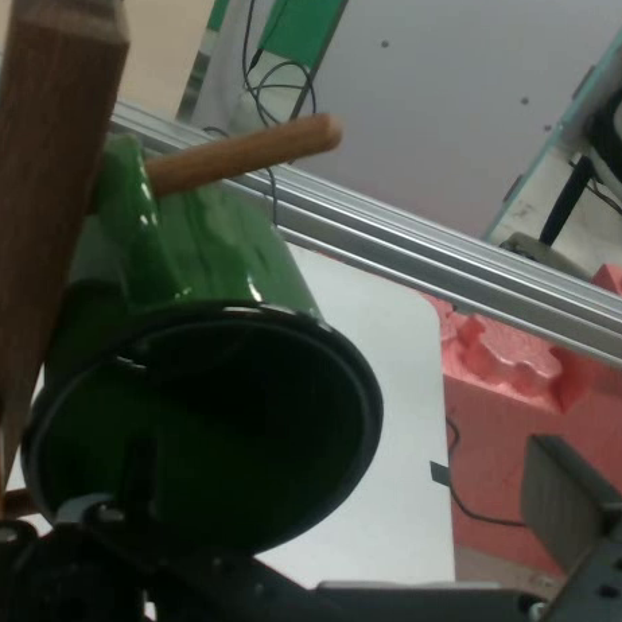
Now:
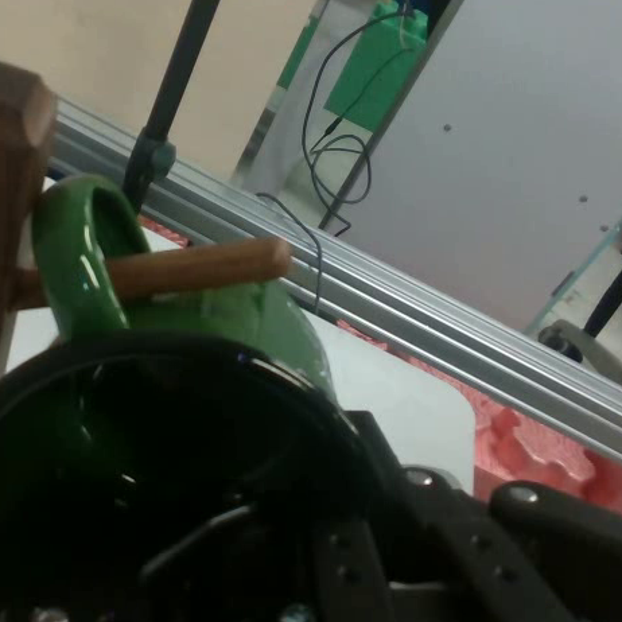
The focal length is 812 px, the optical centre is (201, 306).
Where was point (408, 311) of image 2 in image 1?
[370, 230]
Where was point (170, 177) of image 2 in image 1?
[115, 120]
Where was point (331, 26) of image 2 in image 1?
out of view
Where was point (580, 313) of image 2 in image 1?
[534, 224]
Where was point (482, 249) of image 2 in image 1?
[432, 163]
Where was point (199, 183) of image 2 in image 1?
[145, 124]
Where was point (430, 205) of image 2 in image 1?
[376, 124]
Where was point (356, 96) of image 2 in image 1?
[293, 35]
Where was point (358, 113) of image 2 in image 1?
[298, 52]
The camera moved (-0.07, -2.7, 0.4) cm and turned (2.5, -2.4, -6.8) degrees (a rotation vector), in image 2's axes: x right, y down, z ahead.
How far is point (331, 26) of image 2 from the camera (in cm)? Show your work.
Same point in image 1: out of view, so can't triangulate
Estimated depth ≈ 92.4 cm
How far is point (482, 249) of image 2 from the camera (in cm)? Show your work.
Same point in image 1: (432, 163)
Lens distortion: small
Corrected for the turn = (432, 163) rotated by (-2.5, 2.4, 6.8) degrees = (481, 228)
Shift in y = 228 − 249 = -21 px
Pixels from centre = 228 − 306 = -78 px
Depth = (focal length × move down − pixels from centre × move ahead) / shift = (812 × (-2.7) − (-78) × 0.4) / (-21) = (-2192.4 − (-31.2)) / (-21) = -2161.2 / (-21) = 102.9 cm
